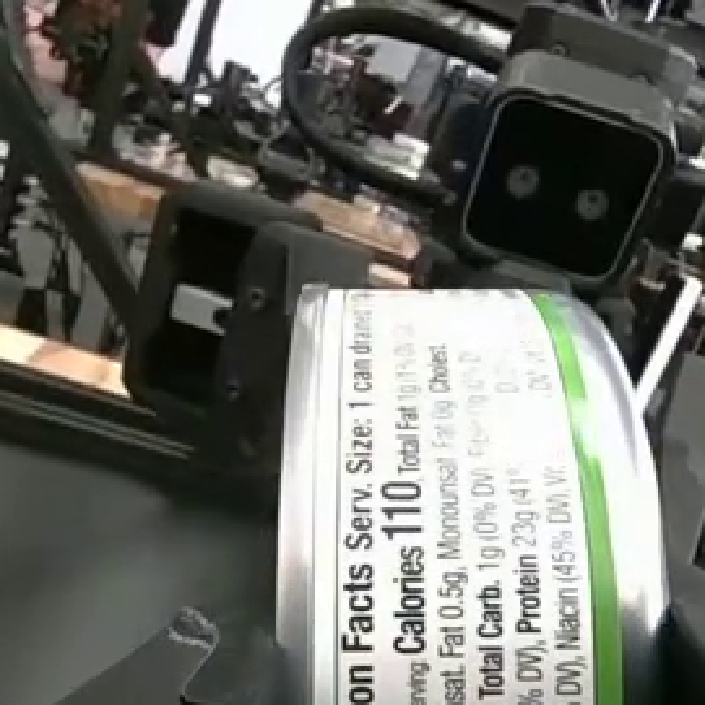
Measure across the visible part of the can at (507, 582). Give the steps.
Physical size ≈ 3.5 cm
Endpoints: (279, 582), (664, 582)
Size in the image = 664 − 279 = 385 px
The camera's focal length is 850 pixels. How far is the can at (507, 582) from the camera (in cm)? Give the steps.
Distance from the camera = focal length × physical size ÷ size in the image = 850 × 3.5 ÷ 385 = 7.7 cm
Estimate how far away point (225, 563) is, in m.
0.485
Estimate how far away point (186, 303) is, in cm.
20.4
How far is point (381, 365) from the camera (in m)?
0.086
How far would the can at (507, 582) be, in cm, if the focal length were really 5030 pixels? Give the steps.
Distance from the camera = focal length × physical size ÷ size in the image = 5030 × 3.5 ÷ 385 = 45.7 cm
